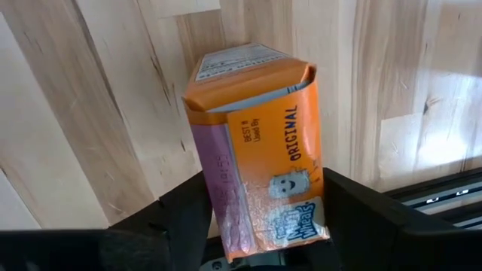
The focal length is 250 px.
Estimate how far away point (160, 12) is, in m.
0.16
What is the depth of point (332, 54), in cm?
19.6
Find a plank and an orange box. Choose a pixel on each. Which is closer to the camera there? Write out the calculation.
Plank: at (46, 22), depth ≈ 15.5 cm
Orange box: at (251, 96), depth ≈ 7.1 cm
Compare the depths: 7.1 < 15.5
Answer: orange box
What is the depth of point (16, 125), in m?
0.17
